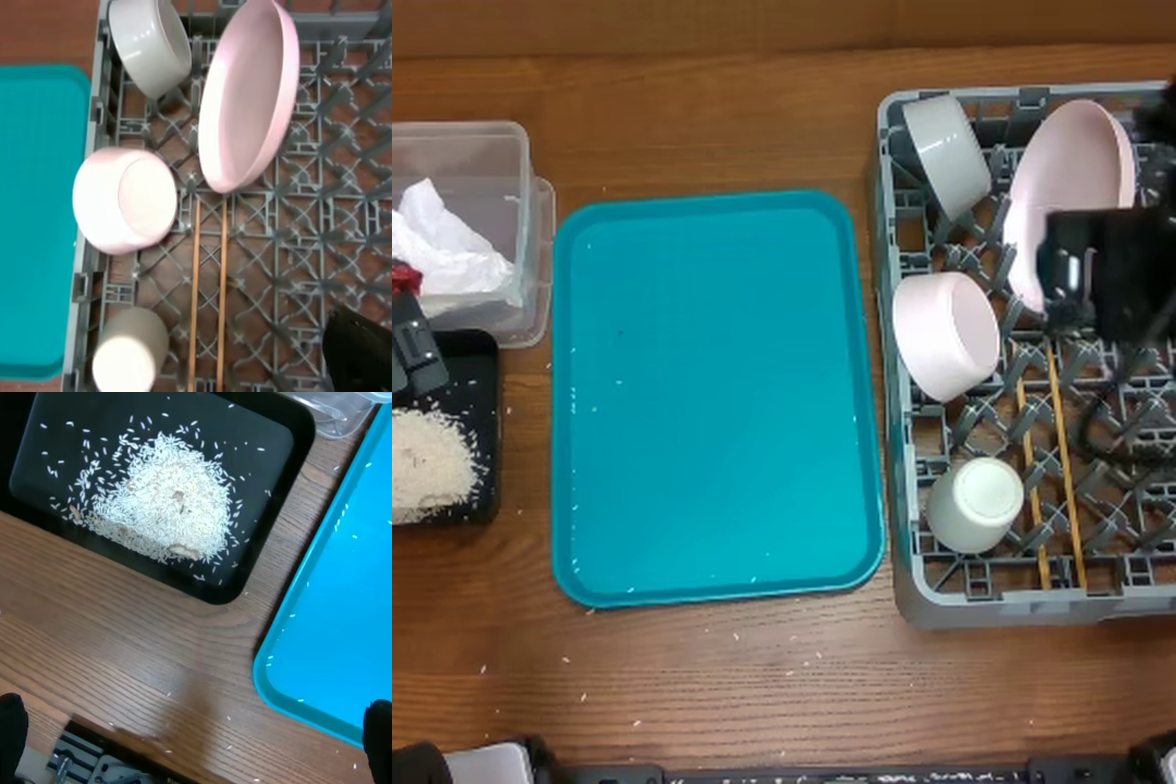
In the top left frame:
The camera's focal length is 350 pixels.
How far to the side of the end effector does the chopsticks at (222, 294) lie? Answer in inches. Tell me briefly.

Roughly 3.1 inches to the right for the chopsticks at (222, 294).

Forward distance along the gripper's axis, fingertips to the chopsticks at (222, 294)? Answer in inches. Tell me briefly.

10.2 inches along the approach axis.

